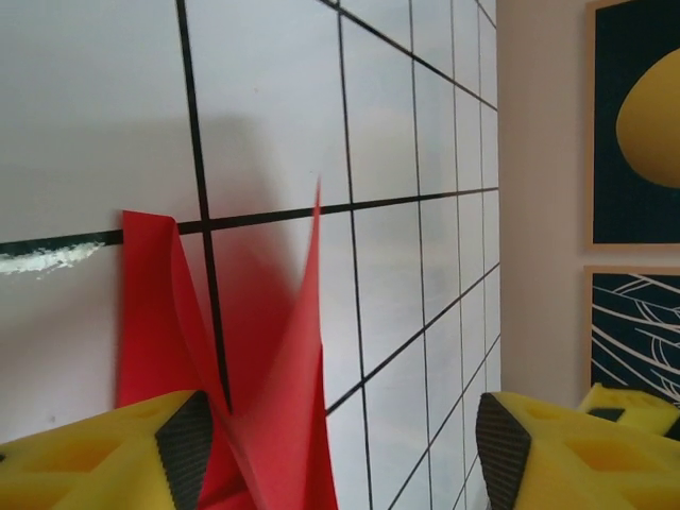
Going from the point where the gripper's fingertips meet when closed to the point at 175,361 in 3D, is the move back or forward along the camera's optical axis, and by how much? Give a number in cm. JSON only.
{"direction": "forward", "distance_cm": 3.8}

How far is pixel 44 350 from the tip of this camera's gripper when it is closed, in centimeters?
7.4

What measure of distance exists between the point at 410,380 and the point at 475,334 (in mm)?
184

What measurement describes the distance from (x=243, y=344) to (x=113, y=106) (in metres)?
0.09

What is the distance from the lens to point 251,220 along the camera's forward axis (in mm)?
161

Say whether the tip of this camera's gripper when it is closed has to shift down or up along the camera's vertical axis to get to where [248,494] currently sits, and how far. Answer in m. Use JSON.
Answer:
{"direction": "down", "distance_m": 0.055}

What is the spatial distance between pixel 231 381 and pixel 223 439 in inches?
0.78

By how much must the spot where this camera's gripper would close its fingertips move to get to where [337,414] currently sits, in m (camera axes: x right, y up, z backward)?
(-0.002, -0.048, -0.124)

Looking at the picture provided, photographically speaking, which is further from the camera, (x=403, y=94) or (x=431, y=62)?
(x=431, y=62)

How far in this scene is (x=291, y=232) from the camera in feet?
0.60

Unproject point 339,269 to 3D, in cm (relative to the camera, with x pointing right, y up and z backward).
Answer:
(0.1, -0.6, -21.7)

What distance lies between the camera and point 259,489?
16.3 cm

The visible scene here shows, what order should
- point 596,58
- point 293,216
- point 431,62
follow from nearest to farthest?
point 293,216 → point 431,62 → point 596,58

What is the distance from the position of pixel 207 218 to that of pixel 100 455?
0.09 m

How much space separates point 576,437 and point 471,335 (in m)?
0.40

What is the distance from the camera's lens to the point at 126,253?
0.12m

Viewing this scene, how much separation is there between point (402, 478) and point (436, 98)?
289mm

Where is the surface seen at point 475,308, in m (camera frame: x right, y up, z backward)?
(0.150, -0.056, -0.458)

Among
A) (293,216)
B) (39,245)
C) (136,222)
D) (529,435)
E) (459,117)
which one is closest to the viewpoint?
(529,435)

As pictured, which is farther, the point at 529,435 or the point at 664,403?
the point at 664,403

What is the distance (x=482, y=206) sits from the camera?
1.570ft

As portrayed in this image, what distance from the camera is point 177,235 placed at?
131mm

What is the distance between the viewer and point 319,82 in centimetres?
19.8

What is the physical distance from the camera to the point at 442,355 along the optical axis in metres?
0.36

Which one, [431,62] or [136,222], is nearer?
[136,222]

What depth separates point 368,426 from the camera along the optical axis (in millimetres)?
248

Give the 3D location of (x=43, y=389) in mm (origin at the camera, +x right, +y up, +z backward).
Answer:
(-72, -32, -101)
